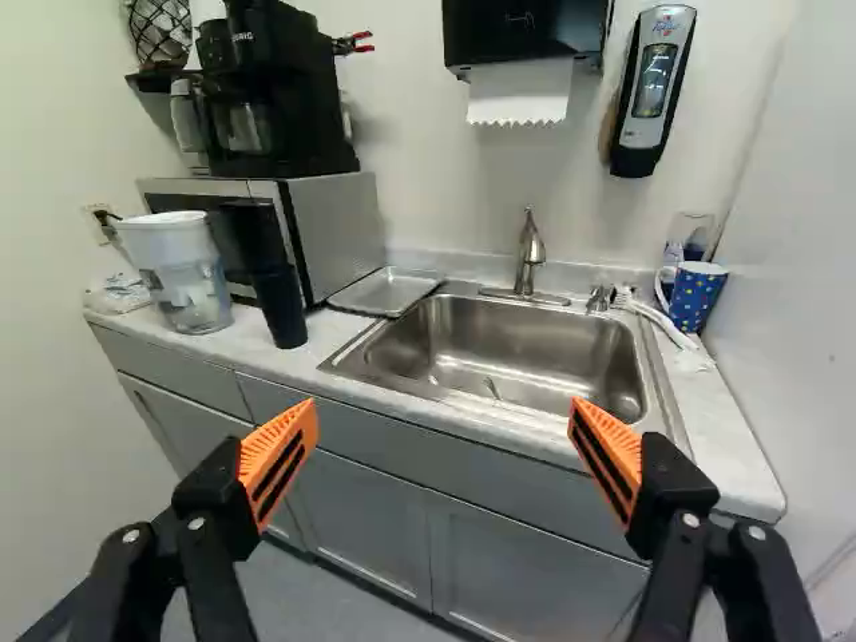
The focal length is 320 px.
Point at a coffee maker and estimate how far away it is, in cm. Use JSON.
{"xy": [269, 86], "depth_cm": 70.8}
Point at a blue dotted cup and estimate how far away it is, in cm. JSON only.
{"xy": [700, 281], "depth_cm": 64.5}
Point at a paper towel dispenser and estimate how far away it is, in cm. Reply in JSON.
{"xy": [486, 32], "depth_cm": 56.3}
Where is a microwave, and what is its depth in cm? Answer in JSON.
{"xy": [323, 221], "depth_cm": 78.1}
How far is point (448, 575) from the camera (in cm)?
75.6
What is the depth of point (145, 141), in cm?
94.2
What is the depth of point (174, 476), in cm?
118.1
